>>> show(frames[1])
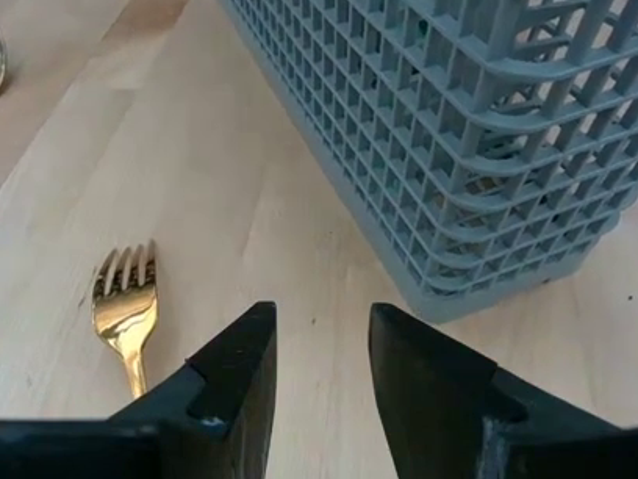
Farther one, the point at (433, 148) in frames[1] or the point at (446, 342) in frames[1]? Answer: Probably the point at (433, 148) in frames[1].
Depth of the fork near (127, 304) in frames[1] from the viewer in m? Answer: It's about 0.196 m away.
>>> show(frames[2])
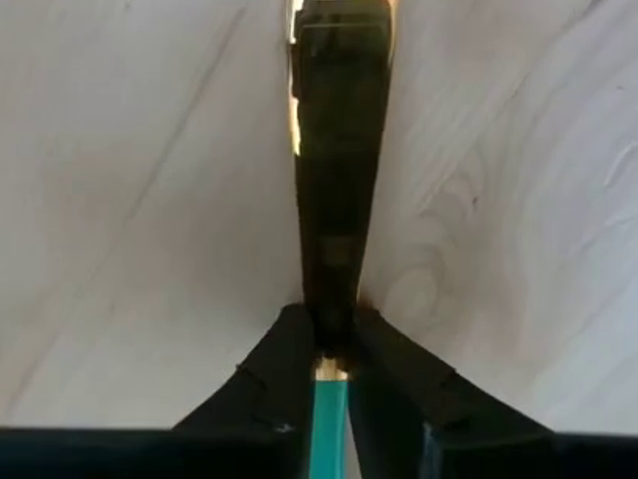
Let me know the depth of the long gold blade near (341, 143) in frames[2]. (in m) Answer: Roughly 0.084 m from the viewpoint.
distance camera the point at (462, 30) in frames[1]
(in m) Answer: Close to 0.125 m.
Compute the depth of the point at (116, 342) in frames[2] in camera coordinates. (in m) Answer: Maybe 0.094 m.
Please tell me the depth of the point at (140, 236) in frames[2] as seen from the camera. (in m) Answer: Close to 0.088 m.
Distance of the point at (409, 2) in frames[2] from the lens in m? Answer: I'd say 0.077 m.
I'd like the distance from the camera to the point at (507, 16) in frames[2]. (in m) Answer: Roughly 0.081 m.
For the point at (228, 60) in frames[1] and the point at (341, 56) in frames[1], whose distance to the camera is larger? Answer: The point at (228, 60) in frames[1] is deeper.
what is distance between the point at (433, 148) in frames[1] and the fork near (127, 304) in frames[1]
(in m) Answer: Around 0.129 m, point to point.
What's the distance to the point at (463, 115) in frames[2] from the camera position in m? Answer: Close to 0.084 m.
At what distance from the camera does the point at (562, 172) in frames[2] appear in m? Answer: Depth: 0.092 m.
